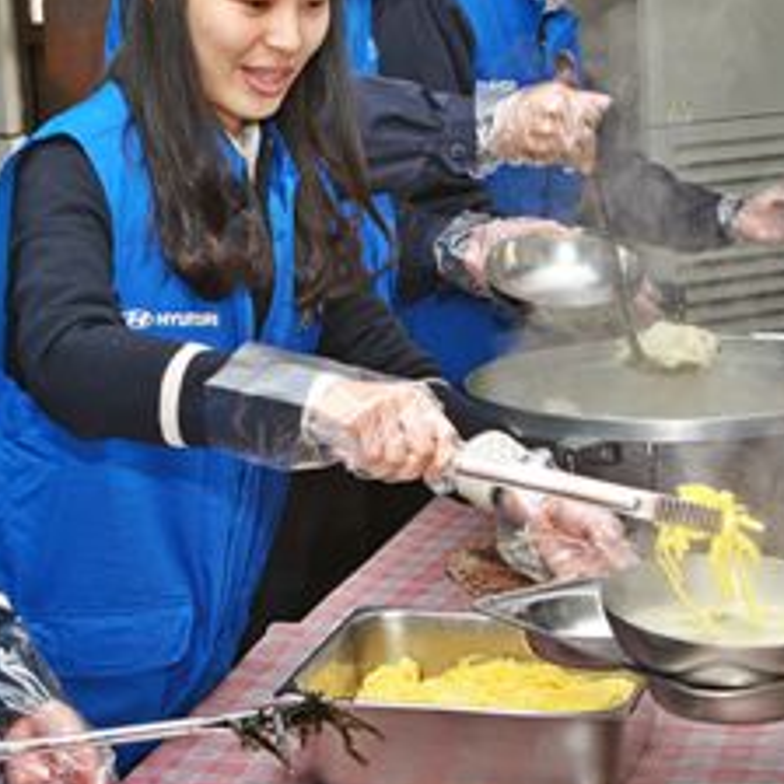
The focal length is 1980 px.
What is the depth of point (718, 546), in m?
1.904
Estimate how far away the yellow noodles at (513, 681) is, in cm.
203.1
